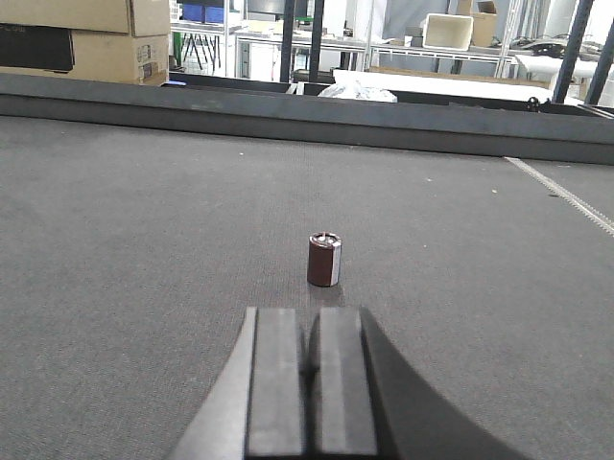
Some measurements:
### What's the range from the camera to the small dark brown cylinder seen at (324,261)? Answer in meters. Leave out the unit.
0.411

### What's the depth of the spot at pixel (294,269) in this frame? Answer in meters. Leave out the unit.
0.452

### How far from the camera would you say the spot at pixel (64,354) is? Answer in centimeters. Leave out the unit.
32.4

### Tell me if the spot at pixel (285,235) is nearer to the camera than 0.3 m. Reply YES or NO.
NO.

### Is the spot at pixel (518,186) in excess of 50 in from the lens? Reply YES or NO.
NO.

